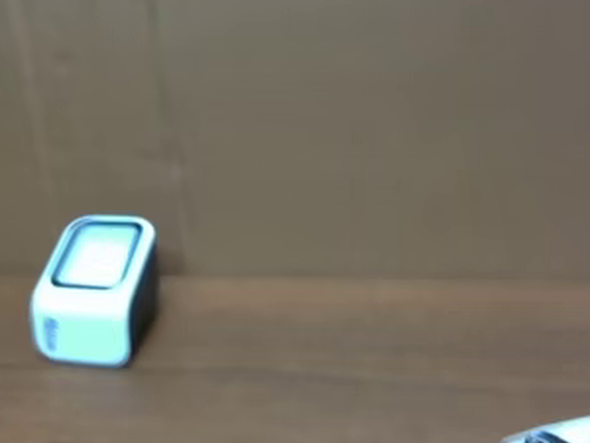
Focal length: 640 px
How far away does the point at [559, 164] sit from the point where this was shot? 60.8 cm
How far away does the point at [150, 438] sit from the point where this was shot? 45.2 cm
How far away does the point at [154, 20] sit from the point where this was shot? 57.5 cm
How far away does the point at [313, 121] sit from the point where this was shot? 60.5 cm
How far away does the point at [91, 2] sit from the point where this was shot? 57.1 cm
